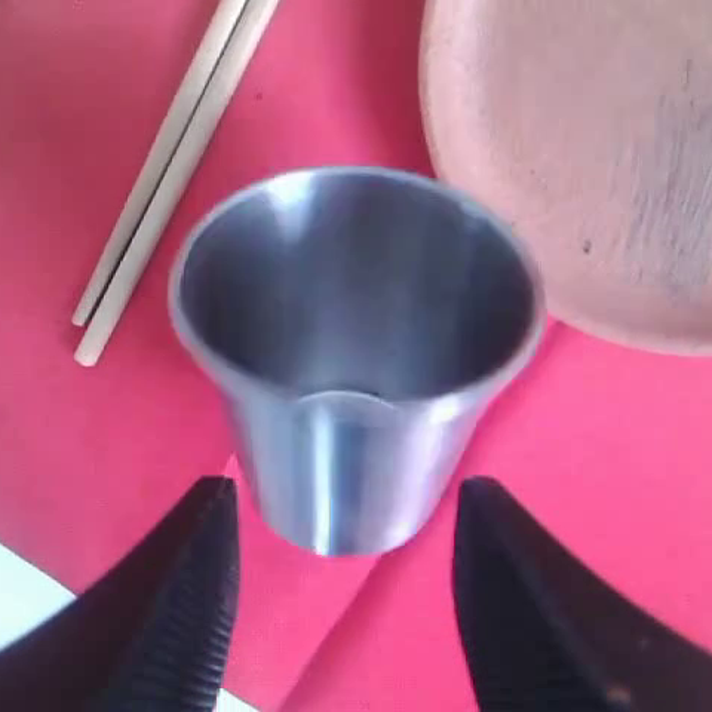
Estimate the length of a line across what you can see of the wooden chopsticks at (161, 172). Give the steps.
True span: about 1.5 cm
Edges: (144, 164), (188, 186)
Span in pixels = sqrt((188 - 144)^2 + (186 - 164)^2) = 49 px
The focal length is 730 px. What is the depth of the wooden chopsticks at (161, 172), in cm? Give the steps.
Depth = focal length * true span / span in pixels = 730 * 1.5 / 49 = 22.3 cm
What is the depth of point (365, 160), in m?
0.211
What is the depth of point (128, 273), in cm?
22.4
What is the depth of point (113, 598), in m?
0.080
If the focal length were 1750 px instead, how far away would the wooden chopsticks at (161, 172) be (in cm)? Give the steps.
Depth = focal length * true span / span in pixels = 1750 * 1.5 / 49 = 53.6 cm
